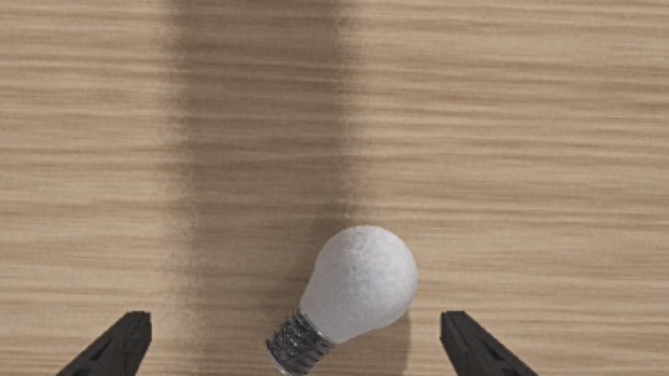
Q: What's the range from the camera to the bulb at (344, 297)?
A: 18.4 cm
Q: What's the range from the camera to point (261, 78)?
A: 20.0 cm
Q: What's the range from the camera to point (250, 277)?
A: 21.1 cm
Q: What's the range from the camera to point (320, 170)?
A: 20.6 cm
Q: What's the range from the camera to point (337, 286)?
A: 18.5 cm
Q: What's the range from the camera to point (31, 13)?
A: 19.2 cm
